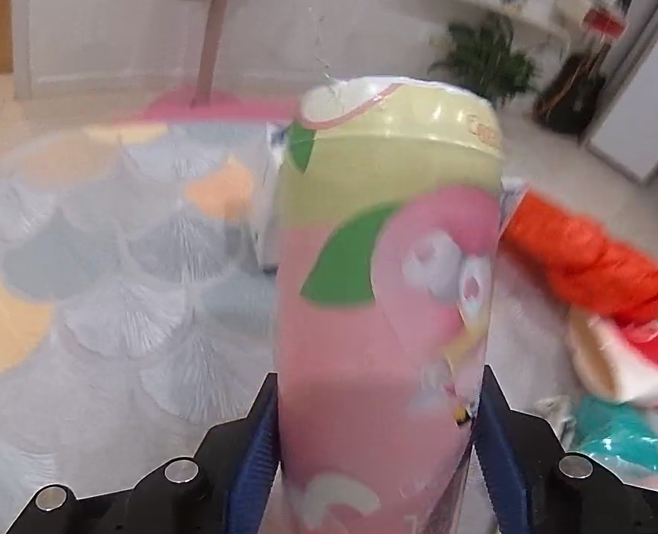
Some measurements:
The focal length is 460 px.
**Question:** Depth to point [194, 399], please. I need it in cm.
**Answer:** The depth is 17.5 centimeters.

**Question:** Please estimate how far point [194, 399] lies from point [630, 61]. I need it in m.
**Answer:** Around 2.861 meters.

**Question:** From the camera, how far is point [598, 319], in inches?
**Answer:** Depth: 9.1 inches.

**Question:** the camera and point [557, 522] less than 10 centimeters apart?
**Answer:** Yes

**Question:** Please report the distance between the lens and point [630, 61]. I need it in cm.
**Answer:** Its depth is about 203.1 centimeters.

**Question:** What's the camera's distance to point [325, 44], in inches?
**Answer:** Around 65.1 inches.

